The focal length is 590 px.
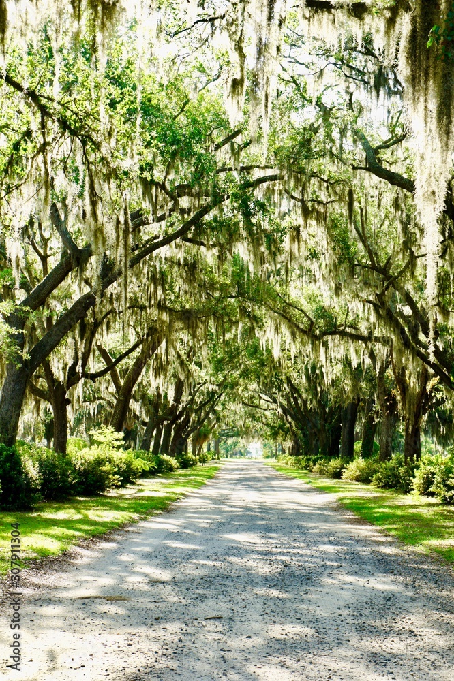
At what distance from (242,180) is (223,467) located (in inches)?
1597

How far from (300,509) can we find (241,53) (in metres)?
9.19

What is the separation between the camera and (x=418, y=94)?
685 centimetres

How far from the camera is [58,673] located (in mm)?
3355

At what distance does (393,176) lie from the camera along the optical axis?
32.3ft

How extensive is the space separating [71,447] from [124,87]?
11262mm

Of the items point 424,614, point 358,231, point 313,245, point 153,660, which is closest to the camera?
point 153,660

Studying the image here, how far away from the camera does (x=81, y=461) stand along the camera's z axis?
14.8m

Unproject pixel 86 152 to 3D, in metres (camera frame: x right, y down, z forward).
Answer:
(-2.43, -3.26, 10.25)

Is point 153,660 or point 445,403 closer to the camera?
point 153,660

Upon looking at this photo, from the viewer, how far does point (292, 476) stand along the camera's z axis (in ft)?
96.2

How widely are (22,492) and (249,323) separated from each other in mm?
8981

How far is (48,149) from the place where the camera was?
1041cm

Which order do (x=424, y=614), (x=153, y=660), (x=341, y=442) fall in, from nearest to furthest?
(x=153, y=660) < (x=424, y=614) < (x=341, y=442)

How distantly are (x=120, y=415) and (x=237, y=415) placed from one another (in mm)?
35020

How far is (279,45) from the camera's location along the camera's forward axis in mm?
9000

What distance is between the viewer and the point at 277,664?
3572 mm

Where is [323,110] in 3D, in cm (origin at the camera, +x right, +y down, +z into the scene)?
(192, -458, 1175)

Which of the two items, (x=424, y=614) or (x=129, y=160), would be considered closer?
(x=424, y=614)

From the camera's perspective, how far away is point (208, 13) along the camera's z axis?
9727 mm

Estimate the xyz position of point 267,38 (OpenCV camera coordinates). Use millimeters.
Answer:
(556, -4141, 8086)

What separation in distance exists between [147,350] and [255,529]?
9502 mm

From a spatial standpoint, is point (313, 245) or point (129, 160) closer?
point (129, 160)
